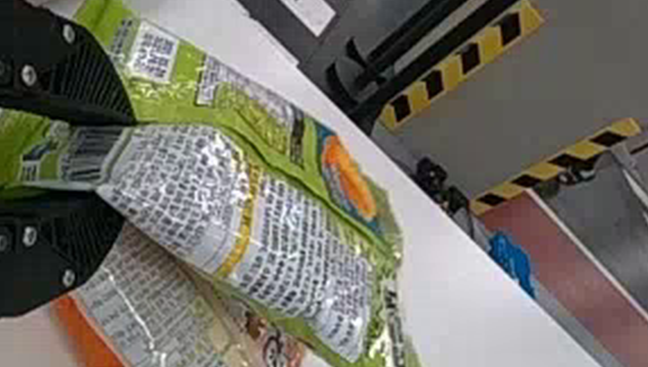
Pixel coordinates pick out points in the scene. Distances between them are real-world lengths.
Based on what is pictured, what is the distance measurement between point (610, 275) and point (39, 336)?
13.469ft

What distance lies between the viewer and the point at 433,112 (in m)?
2.232

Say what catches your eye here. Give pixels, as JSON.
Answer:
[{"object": "green snack bag", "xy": [243, 207]}]

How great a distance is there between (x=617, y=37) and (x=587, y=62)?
0.128 meters

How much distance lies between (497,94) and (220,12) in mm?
1824

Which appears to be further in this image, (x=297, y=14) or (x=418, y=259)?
(x=297, y=14)

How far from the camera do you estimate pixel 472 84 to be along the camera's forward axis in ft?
6.950

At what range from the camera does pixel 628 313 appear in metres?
3.513

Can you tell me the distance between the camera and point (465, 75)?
2112 mm

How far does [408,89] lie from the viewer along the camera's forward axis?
2.257 metres

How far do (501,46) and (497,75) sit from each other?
4.83 inches

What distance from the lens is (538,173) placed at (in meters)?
2.306

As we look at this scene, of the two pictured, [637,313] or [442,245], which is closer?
[442,245]

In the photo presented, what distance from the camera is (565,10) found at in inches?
73.94

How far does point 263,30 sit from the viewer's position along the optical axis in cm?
203.1

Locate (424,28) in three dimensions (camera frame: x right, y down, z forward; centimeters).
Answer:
(42.1, -65.6, 207.2)

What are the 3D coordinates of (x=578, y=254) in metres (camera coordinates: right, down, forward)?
(1.676, 0.466, 3.423)

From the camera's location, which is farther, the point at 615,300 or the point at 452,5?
the point at 615,300
